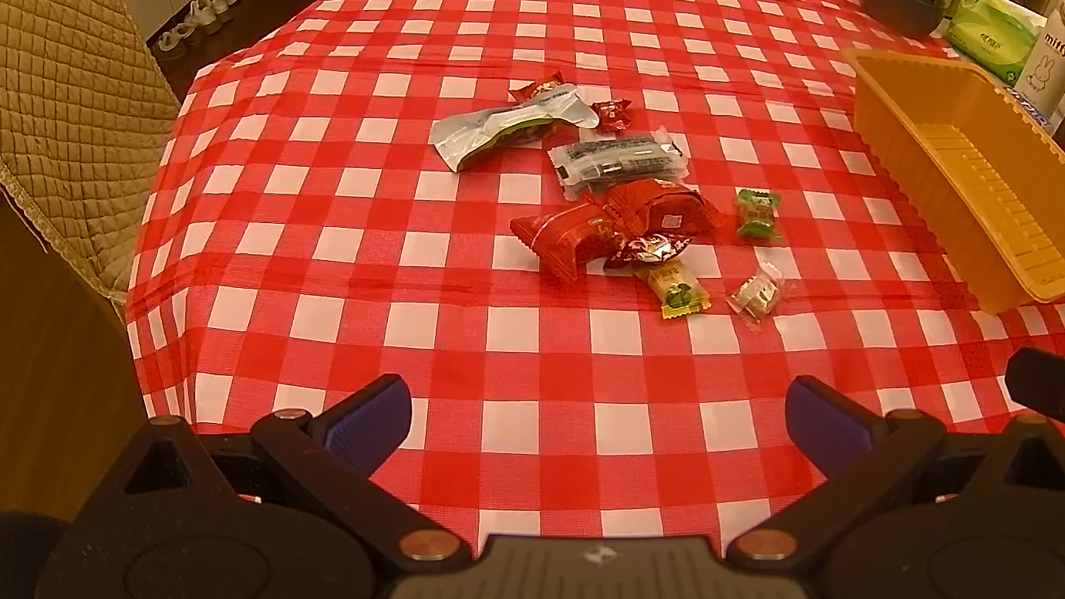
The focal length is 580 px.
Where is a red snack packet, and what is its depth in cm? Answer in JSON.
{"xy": [568, 237], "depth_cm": 30.8}
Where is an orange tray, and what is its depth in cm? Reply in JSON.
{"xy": [1022, 227], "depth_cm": 42.4}
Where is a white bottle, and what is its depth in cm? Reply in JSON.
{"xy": [1053, 62], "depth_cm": 52.8}
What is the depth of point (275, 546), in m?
0.053
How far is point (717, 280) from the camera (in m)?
0.340
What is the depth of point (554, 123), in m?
0.403
